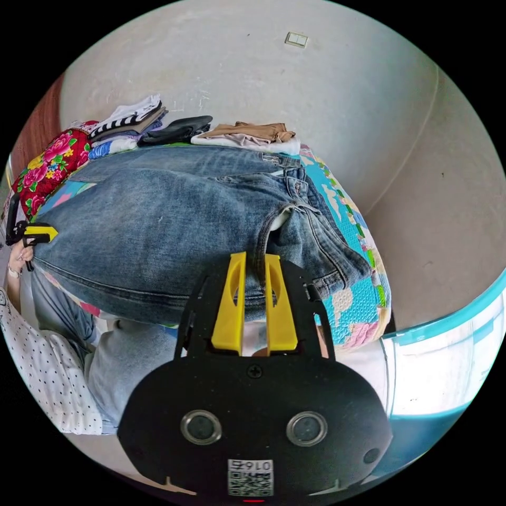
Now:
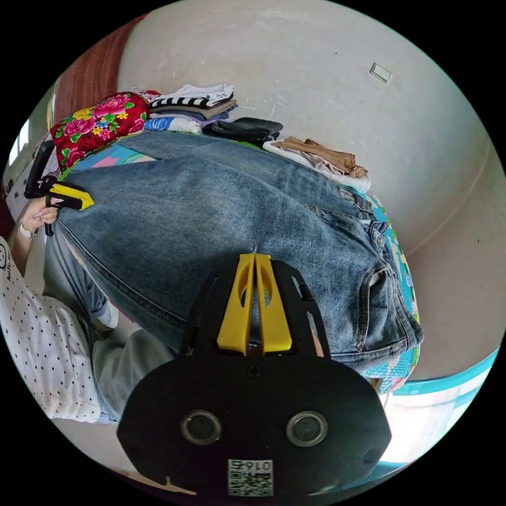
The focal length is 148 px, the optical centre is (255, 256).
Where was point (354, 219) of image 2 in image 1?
[263, 174]
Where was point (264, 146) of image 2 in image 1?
[192, 141]
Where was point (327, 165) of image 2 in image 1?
[251, 139]
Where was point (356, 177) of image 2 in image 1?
[282, 142]
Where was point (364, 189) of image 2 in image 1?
[295, 150]
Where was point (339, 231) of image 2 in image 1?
[245, 189]
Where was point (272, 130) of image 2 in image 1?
[198, 125]
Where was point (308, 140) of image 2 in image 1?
[237, 123]
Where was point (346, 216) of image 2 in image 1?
[254, 174]
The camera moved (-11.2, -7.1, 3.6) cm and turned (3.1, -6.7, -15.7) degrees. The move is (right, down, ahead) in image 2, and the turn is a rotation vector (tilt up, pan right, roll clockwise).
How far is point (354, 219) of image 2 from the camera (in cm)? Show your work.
Same point in image 1: (263, 174)
Lens distortion: too large to triangulate
Estimated depth ≈ 27.0 cm
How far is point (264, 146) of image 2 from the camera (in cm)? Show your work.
Same point in image 1: (192, 141)
Lens distortion: too large to triangulate
Estimated depth ≈ 52.1 cm
